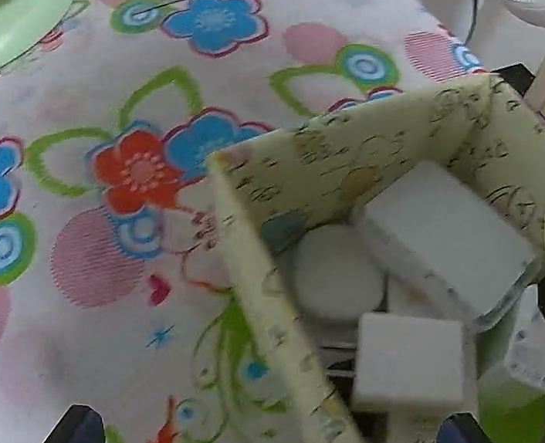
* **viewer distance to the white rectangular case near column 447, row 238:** 0.205 meters.
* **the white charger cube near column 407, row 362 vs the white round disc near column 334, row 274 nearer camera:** The white charger cube.
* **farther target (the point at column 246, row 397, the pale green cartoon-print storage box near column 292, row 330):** The point at column 246, row 397.
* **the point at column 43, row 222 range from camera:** 0.277 meters.
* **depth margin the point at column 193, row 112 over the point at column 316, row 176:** 0.107 meters.
